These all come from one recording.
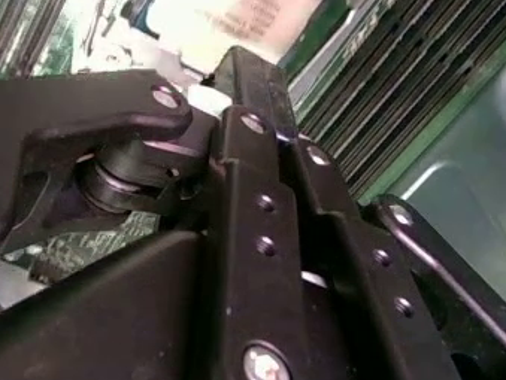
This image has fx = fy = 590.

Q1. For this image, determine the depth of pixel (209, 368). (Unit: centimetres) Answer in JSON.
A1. {"estimate_cm": 7}

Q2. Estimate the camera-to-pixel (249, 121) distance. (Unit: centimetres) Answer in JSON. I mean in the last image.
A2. {"estimate_cm": 13}

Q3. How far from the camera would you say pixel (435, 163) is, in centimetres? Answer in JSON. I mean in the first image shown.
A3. {"estimate_cm": 22}

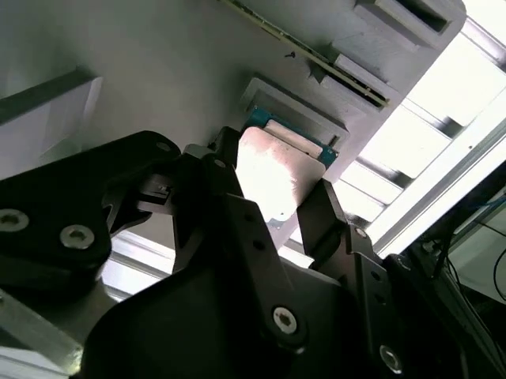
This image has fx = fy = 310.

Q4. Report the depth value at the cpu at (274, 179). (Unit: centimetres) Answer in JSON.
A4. {"estimate_cm": 15}

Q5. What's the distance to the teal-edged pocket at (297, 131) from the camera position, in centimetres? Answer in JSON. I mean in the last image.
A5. {"estimate_cm": 14}

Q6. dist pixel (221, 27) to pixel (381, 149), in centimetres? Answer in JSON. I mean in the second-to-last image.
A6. {"estimate_cm": 8}

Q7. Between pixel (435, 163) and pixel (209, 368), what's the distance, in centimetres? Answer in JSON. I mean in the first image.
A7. {"estimate_cm": 17}

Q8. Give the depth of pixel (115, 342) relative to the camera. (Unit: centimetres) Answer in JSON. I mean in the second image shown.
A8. {"estimate_cm": 5}

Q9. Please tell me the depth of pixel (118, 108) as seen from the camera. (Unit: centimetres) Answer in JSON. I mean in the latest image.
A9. {"estimate_cm": 17}

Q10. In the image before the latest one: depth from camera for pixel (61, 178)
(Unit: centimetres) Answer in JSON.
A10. {"estimate_cm": 10}

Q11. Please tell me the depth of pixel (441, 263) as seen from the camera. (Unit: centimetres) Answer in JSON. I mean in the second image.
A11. {"estimate_cm": 94}

